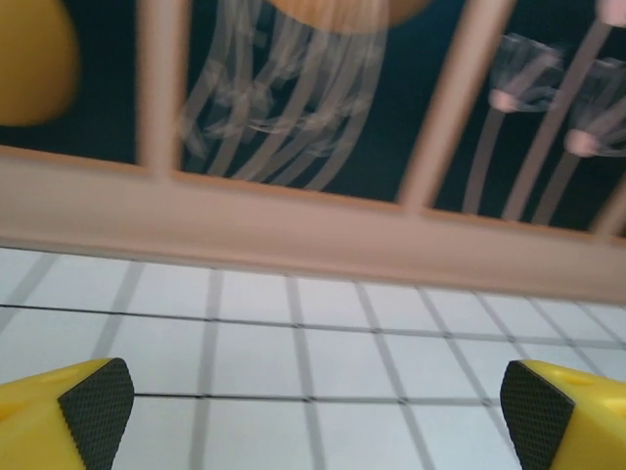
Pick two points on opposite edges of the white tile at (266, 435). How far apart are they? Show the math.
Actual size ≈ 8.5 cm
Opposite edges: (208, 435), (307, 435)
Apparent size = 307 − 208 = 99 px
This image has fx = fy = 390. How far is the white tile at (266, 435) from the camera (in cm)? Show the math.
Distance = focal length × actual size ÷ apparent size = 390 × 8.5 ÷ 99 = 33.5 cm
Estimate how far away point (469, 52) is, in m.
0.47
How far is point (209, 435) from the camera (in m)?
0.32
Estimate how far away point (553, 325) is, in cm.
57.8
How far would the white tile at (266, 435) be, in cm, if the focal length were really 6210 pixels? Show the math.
Distance = focal length × actual size ÷ apparent size = 6210 × 8.5 ÷ 99 = 533.2 cm
